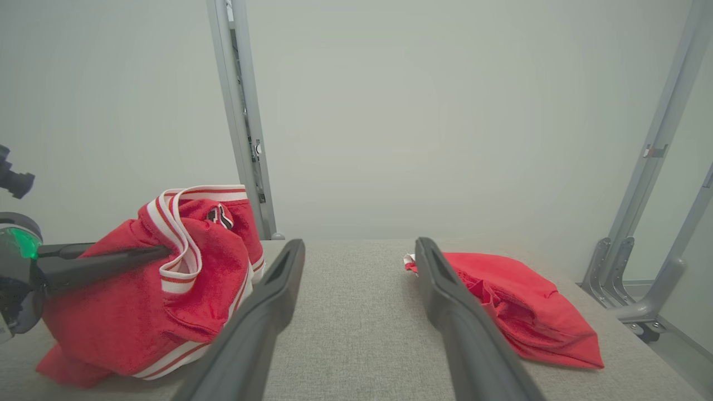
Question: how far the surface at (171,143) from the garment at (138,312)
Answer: 0.613 meters

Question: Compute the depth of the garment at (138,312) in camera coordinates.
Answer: 0.205 meters

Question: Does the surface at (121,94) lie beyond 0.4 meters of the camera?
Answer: yes

